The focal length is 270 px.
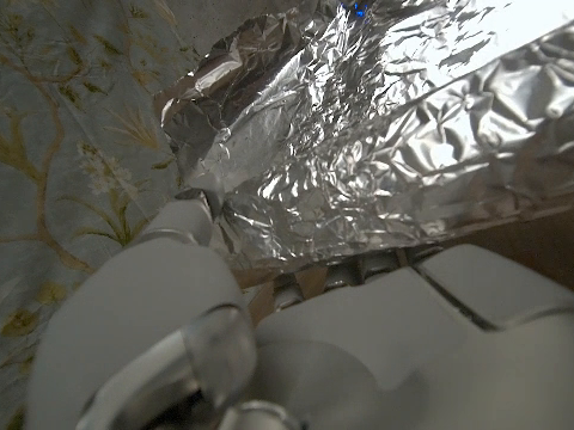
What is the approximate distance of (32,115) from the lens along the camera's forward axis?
0.39m

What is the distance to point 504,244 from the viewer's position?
0.24 meters

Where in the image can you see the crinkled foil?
(401, 133)

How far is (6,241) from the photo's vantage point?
1.038 ft

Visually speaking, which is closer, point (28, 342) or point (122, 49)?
point (28, 342)

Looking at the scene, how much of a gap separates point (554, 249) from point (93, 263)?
1.665 feet

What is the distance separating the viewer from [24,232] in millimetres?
332

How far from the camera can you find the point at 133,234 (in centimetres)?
43.5

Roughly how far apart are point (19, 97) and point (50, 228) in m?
0.18

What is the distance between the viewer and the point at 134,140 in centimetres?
50.9

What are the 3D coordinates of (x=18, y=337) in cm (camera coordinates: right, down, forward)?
(-28.8, 12.2, 29.8)

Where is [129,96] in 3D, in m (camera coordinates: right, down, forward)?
(-0.308, -0.215, 0.545)

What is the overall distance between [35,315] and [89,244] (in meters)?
0.10

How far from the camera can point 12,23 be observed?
0.42m

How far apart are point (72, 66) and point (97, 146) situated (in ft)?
0.47

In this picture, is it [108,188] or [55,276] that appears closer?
[55,276]

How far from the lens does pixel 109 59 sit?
54.6 centimetres

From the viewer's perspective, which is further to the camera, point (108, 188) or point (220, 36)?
point (220, 36)
